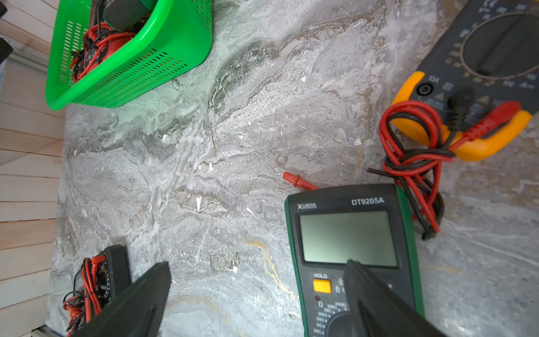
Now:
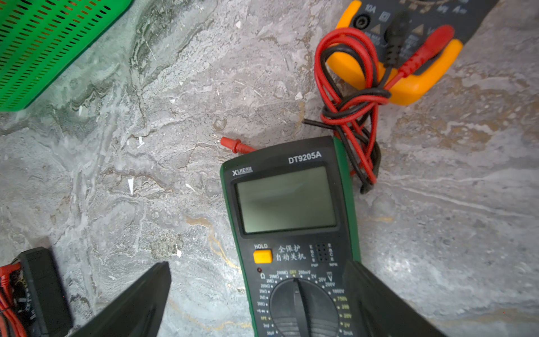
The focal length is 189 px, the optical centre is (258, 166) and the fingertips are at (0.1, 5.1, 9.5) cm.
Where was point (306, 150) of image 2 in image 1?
[369, 194]
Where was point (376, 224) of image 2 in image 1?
[439, 273]
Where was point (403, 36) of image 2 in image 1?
[468, 105]
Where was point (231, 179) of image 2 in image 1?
[296, 211]
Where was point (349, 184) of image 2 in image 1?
[412, 230]
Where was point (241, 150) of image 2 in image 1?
[302, 185]
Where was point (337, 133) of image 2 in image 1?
[399, 182]
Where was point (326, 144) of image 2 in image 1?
[389, 191]
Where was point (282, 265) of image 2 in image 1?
[341, 297]
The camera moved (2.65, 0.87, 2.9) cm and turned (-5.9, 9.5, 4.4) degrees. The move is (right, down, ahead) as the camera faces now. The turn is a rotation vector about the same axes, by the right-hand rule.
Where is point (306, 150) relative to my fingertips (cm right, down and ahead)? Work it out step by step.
Same point in image 1: (369, 194)
Lens distortion: small
Corrected for the turn = (369, 194) rotated by (5.9, -9.5, -4.4) degrees = (331, 166)
Disparity in x = 331 - 306 = 25 px
Pixels from centre = 331 - 258 = 73 px
Depth = (focal length * move right - pixels from centre * move ahead) / disparity = (189 * 2.65 - 73 * 2.9) / 25 = (500.85 - 211.7) / 25 = 289.15 / 25 = 11.6 cm
Right of the camera = (x - centre x) * depth / focal length = (306 - 258) * 11.6 / 189 = 2.9 cm
Down from the camera = (y - centre y) * depth / focal length = (150 - 166) * 11.6 / 189 = -1.0 cm
From the fingertips = (right, down, depth) - fingertips = (2.9, -1.0, 11.6) - (0.1, 5.1, 9.5) = (2.8, -6.1, 2.1) cm
Between the fingers? no
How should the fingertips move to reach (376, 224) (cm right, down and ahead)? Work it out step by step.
Same point in image 1: (439, 273)
Lens distortion: small
Corrected for the turn = (439, 273) rotated by (5.9, -9.5, -4.4) degrees = (386, 227)
Disparity in x = 386 - 376 = 10 px
Pixels from centre = 386 - 258 = 128 px
Depth = (focal length * move right - pixels from centre * move ahead) / disparity = (189 * 2.65 - 128 * 2.9) / 10 = (500.85 - 371.2) / 10 = 129.65 / 10 = 13.0 cm
Right of the camera ≈ 8.2 cm
Down from the camera ≈ 3.8 cm
From the fingertips = (right, down, depth) - fingertips = (8.2, 3.8, 13.0) - (0.1, 5.1, 9.5) = (8.1, -1.3, 3.5) cm
Between the fingers? no
